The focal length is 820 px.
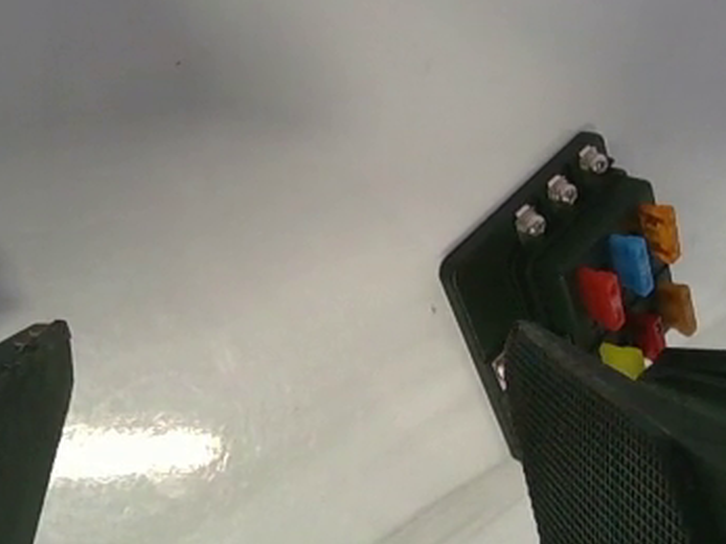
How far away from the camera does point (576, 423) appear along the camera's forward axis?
119 mm

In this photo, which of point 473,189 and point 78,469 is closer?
point 78,469

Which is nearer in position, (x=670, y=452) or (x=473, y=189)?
(x=670, y=452)

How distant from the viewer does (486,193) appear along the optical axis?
9.19 inches

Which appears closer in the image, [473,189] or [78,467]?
[78,467]

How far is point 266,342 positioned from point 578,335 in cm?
9.7

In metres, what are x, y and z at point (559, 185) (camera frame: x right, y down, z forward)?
(0.056, -0.025, 0.240)

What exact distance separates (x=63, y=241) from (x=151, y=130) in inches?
1.13

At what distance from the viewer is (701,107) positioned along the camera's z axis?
11.58 inches

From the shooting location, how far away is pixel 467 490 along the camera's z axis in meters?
0.262

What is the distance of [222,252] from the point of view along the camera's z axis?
0.599 feet

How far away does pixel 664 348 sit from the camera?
9.82 inches

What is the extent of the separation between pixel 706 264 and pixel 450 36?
167 mm

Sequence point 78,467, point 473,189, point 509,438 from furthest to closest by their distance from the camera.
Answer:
1. point 509,438
2. point 473,189
3. point 78,467

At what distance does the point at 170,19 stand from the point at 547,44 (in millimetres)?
117

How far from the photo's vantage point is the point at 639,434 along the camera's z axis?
3.87 inches

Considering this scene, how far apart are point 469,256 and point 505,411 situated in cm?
5.9

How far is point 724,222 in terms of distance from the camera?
1.068 feet

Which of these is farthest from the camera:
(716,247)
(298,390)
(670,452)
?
(716,247)

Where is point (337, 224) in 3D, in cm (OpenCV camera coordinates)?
(-0.6, -1.2, 20.2)

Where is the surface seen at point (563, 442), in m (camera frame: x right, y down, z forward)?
(0.029, 0.025, 0.123)

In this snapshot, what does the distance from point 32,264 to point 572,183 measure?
15.7cm

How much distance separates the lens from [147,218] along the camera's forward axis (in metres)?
0.169
